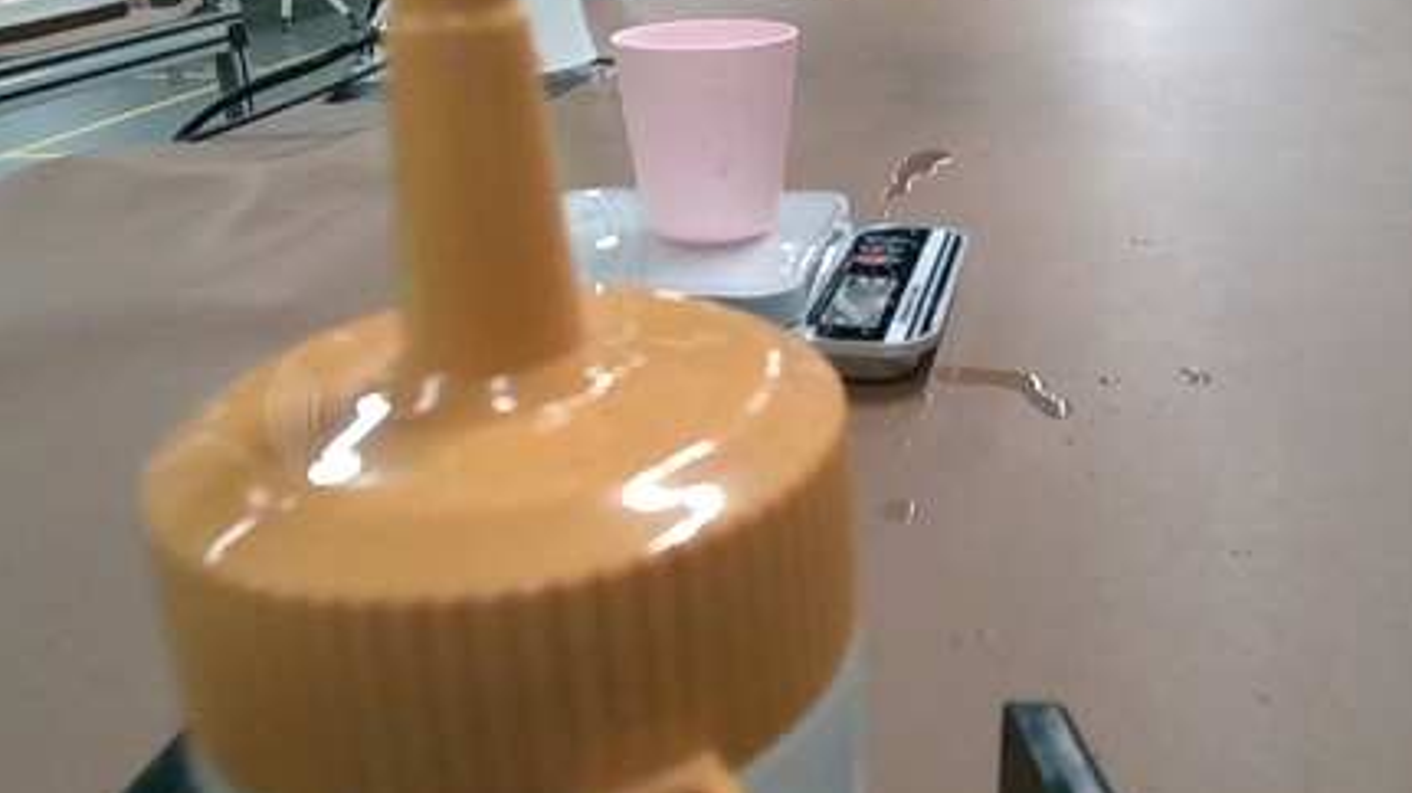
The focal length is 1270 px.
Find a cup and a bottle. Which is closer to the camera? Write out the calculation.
Cup: at (709, 80), depth ≈ 48.8 cm
Bottle: at (506, 548), depth ≈ 7.0 cm
Comparison: 7.0 < 48.8
Answer: bottle
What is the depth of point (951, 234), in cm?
57.6
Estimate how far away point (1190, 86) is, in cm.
94.0
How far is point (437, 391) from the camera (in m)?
0.08
